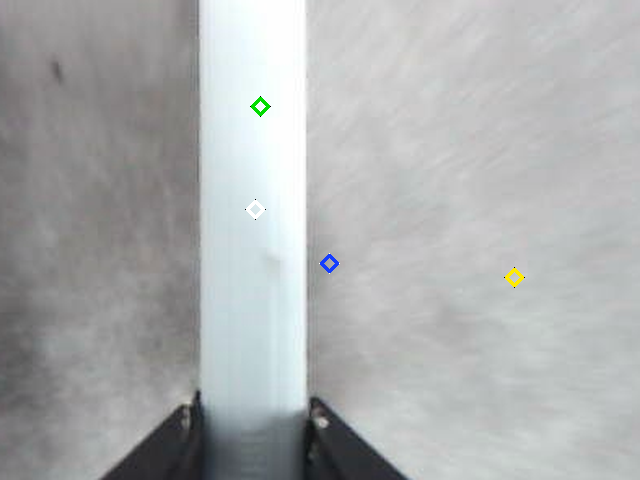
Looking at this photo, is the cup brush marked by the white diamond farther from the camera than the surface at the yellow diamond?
nope
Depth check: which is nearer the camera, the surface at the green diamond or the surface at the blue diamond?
surface at the green diamond
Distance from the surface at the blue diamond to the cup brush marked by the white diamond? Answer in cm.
8.2
